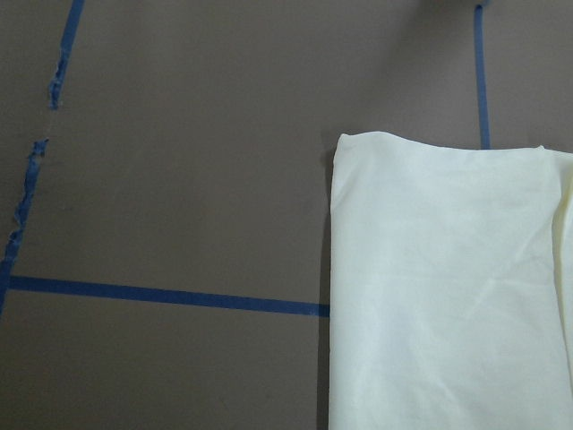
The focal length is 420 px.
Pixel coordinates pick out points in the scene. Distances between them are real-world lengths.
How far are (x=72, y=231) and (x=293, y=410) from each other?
0.216 meters

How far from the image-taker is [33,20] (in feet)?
1.188

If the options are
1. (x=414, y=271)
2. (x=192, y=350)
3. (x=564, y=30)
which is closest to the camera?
(x=192, y=350)

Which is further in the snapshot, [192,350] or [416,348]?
[416,348]

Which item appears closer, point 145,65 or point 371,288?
point 371,288

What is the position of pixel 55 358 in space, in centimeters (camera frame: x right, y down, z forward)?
(-16.4, 10.0, 29.5)

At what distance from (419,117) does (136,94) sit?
0.263 metres

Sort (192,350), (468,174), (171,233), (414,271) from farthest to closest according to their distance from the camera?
(468,174) → (414,271) → (171,233) → (192,350)

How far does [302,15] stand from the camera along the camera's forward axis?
1.350 feet

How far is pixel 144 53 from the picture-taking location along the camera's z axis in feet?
1.219

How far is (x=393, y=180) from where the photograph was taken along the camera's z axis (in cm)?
36.9

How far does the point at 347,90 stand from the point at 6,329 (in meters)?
0.342

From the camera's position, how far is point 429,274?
1.170 ft

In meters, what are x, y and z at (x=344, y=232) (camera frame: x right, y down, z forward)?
(0.049, 0.013, 0.353)

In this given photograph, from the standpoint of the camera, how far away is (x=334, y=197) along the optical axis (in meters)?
0.361

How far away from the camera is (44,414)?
0.933 feet

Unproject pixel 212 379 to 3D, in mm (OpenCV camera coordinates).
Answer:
(-55, 120, 308)

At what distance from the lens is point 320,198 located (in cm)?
36.4

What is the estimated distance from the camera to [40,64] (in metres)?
0.353

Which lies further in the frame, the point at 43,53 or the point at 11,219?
the point at 43,53

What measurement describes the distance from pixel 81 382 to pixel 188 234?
0.423 feet

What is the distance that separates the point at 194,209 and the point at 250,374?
0.137 metres
